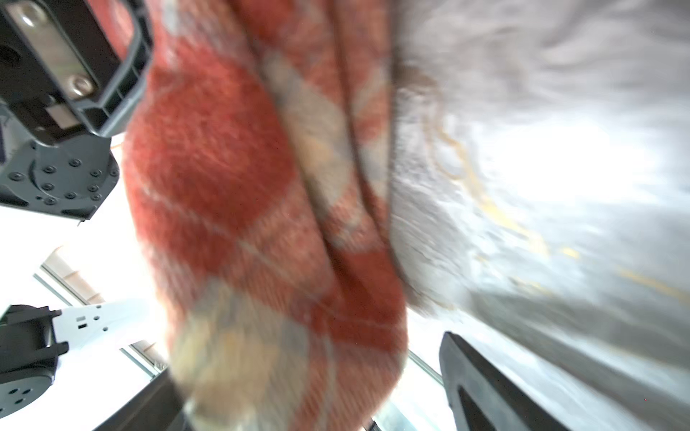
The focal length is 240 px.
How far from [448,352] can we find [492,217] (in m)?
0.052

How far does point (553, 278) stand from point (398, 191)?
52mm

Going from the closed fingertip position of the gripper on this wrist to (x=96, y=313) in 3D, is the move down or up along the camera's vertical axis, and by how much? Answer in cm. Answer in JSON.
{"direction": "down", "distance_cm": 7.1}

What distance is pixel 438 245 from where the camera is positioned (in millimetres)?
94

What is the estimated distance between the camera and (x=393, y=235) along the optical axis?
11.7 cm

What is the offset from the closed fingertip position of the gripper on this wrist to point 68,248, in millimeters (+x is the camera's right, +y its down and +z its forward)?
(-573, 19, 424)

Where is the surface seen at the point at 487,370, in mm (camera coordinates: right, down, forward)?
(46, 44, 72)

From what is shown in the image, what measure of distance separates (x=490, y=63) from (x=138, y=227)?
0.286 feet

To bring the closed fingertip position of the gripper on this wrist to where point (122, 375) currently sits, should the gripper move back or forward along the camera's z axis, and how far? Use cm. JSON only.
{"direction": "forward", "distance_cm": 55.9}

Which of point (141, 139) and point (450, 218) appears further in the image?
point (450, 218)

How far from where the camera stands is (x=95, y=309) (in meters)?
0.314

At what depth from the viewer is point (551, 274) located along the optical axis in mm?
65

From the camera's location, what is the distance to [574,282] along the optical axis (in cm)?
6.2

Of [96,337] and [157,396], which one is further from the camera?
[96,337]

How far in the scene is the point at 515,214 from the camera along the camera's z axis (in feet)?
0.210

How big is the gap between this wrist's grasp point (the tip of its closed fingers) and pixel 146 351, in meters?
0.839

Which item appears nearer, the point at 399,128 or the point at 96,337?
the point at 399,128

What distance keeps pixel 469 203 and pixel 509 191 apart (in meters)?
0.012

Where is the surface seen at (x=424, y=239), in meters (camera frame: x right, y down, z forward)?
(0.037, 0.010, 0.099)

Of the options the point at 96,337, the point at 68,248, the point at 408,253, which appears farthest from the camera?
the point at 68,248

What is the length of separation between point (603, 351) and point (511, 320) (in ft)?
0.074

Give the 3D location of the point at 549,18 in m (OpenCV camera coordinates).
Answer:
(0.037, -0.031, 0.041)

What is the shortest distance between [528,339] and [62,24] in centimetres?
18.9

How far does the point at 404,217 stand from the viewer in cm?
10.2

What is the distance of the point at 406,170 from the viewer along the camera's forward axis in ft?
0.283

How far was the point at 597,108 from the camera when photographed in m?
0.042

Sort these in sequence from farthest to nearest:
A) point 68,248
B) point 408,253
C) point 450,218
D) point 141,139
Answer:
point 68,248, point 408,253, point 450,218, point 141,139
